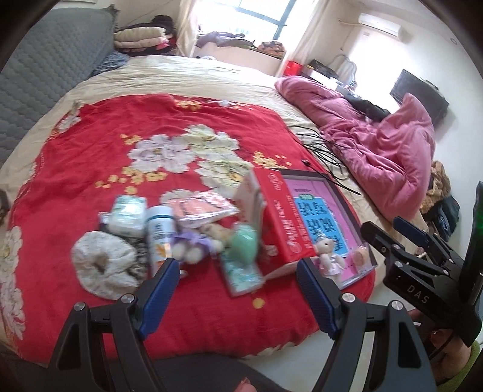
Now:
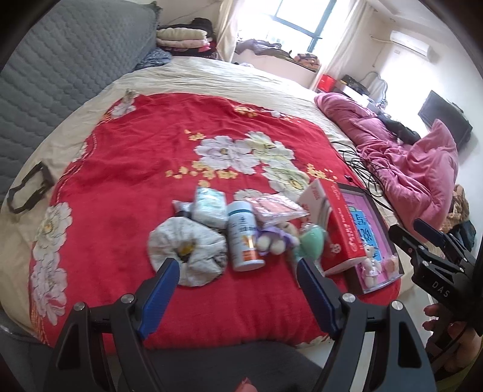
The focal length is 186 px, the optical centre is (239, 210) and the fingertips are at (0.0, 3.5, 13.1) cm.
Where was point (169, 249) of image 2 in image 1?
[88, 264]
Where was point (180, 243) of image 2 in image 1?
[96, 258]
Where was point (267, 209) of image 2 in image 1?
[187, 211]
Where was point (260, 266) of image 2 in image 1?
[184, 276]
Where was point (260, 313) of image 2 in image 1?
[188, 326]
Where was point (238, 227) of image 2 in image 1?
[152, 235]
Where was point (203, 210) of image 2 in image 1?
[118, 221]
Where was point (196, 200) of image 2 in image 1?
[113, 211]
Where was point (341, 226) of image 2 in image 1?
[278, 223]
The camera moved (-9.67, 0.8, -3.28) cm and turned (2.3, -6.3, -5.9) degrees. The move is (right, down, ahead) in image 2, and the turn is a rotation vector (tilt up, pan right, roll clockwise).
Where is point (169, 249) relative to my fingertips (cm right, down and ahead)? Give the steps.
Same point in image 1: (88, 264)
Lens distortion: too large to triangulate
Estimated depth ≈ 23.3 cm
Right of the camera ≈ -9.4 cm
Down from the camera ≈ 5.2 cm
From the fingertips = (right, down, depth) − fingertips = (-9.4, 5.2, 23.3) − (0.0, 3.5, 13.1) = (-9.4, 1.7, 10.2) cm
Would the fingertips close on that exact spot? no
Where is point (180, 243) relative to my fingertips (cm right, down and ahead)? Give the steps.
Same point in image 1: (96, 258)
Lens distortion: too large to triangulate
Estimated depth ≈ 23.7 cm
Right of the camera ≈ -7.9 cm
Down from the camera ≈ 4.4 cm
From the fingertips = (right, down, depth) − fingertips = (-7.9, 4.4, 23.7) − (0.0, 3.5, 13.1) = (-7.9, 0.9, 10.6) cm
Would the fingertips close on that exact spot? no
